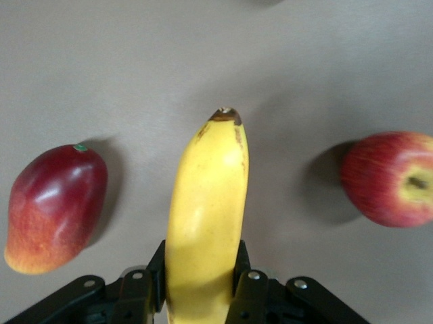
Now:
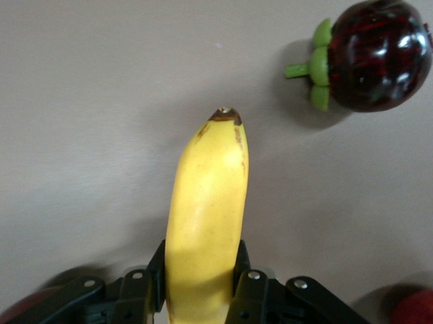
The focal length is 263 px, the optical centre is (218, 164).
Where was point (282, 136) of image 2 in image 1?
[237, 14]
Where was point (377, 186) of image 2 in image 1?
[325, 53]
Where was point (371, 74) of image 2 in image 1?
out of view
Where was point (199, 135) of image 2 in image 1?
moved
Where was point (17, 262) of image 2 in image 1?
[39, 138]
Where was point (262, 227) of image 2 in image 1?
[228, 96]
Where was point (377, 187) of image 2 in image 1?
[325, 54]
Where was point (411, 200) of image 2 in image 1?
[356, 63]
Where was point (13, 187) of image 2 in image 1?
[26, 77]
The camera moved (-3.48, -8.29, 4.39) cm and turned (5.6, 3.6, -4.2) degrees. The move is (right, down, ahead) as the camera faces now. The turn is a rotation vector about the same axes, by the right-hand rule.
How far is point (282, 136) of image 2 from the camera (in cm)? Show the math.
In image 1: (237, 14)
Lens distortion: small
Corrected for the turn = (237, 14) rotated by (-5.6, -3.6, 4.2) degrees = (229, 48)
Disparity in y = 48 - 136 = -88 px
Pixels from centre = 48 - 164 = -116 px
Depth = (focal length · move down - pixels from centre · move ahead) / disparity = (263 · (-8.29) - (-116) · 4.39) / (-88) = (-2180.27 - (-509.24)) / (-88) = -1671.03 / (-88) = 19.0 cm
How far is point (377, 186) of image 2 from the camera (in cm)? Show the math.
In image 1: (325, 53)
Lens distortion: small
Corrected for the turn = (325, 53) rotated by (-5.6, -3.6, 4.2) degrees = (309, 91)
Disparity in y = 91 - 186 = -95 px
Pixels from centre = 91 - 164 = -73 px
Depth = (focal length · move down - pixels from centre · move ahead) / disparity = (263 · (-8.29) - (-73) · 4.39) / (-95) = (-2180.27 - (-320.47)) / (-95) = -1859.8 / (-95) = 19.6 cm
